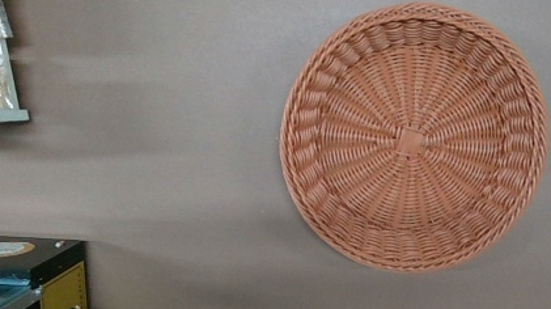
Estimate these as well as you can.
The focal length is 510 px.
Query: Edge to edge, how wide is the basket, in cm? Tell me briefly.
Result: The real width of the basket is roughly 29.1 cm.
